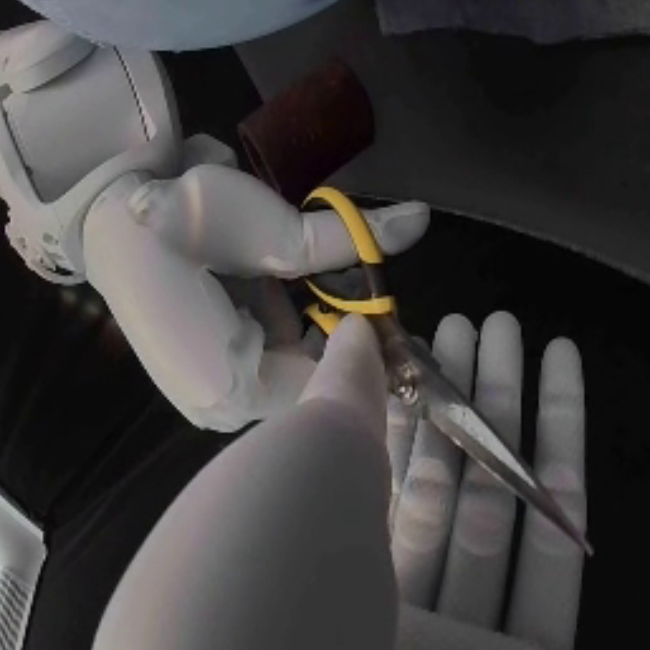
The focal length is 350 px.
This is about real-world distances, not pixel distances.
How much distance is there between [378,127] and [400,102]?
0.050 metres

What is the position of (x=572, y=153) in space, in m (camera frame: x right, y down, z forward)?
(0.123, -0.076, 0.146)

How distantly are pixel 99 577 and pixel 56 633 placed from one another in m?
0.245

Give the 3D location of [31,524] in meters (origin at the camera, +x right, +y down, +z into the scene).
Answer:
(-1.244, 0.600, 1.007)

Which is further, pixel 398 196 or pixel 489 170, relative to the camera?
pixel 398 196

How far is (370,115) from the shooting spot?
0.307 metres

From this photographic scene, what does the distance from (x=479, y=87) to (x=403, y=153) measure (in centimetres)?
11.4

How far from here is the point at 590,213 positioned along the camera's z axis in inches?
5.90

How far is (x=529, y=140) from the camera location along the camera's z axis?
16.9 centimetres

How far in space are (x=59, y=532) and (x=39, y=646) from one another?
456 mm

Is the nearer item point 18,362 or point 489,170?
point 489,170

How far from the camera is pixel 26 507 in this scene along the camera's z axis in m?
1.025

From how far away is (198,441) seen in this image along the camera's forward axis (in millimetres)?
883

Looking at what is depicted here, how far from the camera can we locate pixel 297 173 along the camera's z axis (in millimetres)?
294

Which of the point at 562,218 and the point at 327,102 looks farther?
the point at 327,102

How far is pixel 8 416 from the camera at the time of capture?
95.9 centimetres

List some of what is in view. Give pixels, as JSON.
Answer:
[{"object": "blades", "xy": [502, 448]}]

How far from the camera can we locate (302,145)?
0.955 feet
